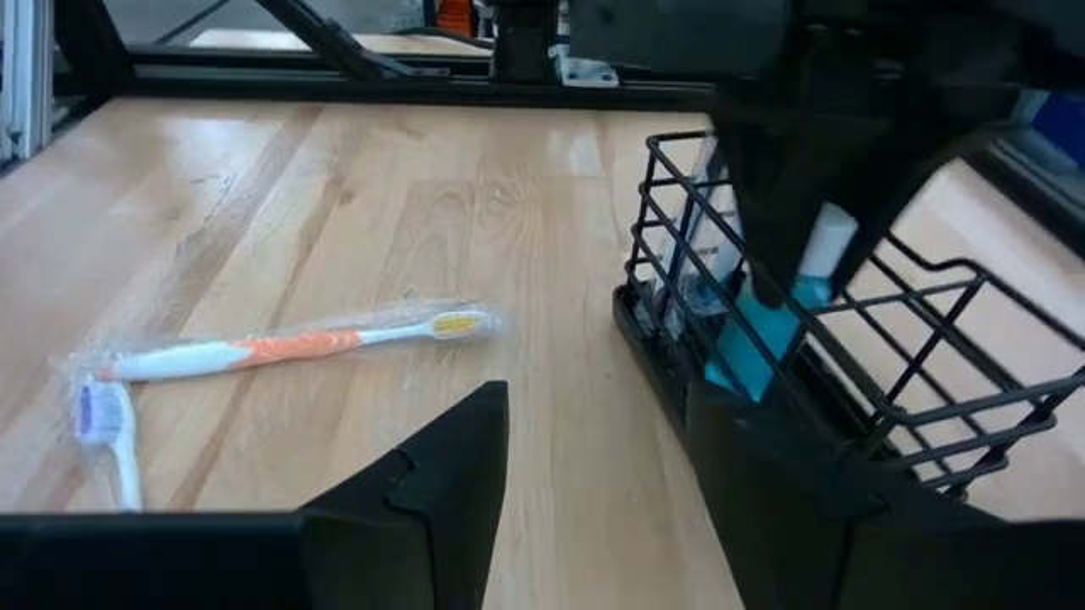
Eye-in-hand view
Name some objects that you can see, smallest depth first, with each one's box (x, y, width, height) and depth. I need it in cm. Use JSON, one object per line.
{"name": "teal bottle", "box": [705, 203, 153, 199], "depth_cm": 18.4}
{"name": "orange and white toothbrush", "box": [95, 308, 405, 73], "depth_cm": 25.4}

